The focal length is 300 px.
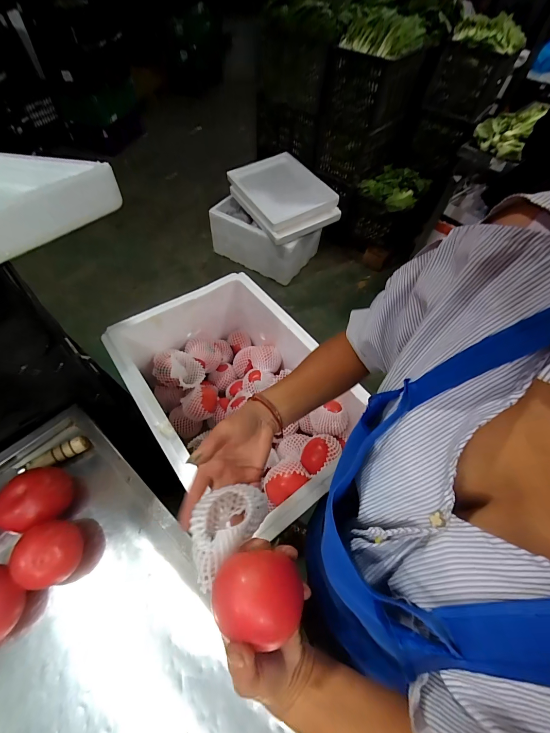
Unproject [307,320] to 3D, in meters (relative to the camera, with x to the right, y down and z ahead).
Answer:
(0.185, -0.262, 1.737)

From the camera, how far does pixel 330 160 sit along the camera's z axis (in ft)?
5.830

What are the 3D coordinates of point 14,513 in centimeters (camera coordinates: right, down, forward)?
(-34.5, 19.5, 39.9)

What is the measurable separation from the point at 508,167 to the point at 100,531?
5.730 feet

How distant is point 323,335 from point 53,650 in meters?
1.485

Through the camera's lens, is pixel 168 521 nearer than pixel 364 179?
Yes

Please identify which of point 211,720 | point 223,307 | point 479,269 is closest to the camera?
point 479,269

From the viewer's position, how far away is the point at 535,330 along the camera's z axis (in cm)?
16.9

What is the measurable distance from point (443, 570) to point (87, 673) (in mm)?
446

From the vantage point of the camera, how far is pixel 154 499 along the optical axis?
45.4 cm

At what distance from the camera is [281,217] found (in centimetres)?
163.3

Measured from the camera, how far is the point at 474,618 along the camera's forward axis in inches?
6.08

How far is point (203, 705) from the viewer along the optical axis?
36.0 centimetres

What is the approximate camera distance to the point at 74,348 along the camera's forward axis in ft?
1.916

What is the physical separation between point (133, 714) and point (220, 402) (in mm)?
496

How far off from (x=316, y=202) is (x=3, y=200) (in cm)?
154.1

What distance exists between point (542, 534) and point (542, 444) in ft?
0.160

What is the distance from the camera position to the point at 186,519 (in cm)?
32.1

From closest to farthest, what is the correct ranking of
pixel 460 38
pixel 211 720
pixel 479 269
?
pixel 479 269, pixel 211 720, pixel 460 38

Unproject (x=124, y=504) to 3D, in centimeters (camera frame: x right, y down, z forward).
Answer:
(-23.2, 21.3, 46.6)

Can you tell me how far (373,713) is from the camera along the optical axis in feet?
0.800

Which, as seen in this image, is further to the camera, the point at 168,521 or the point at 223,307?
the point at 223,307

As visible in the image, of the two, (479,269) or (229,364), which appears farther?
(229,364)
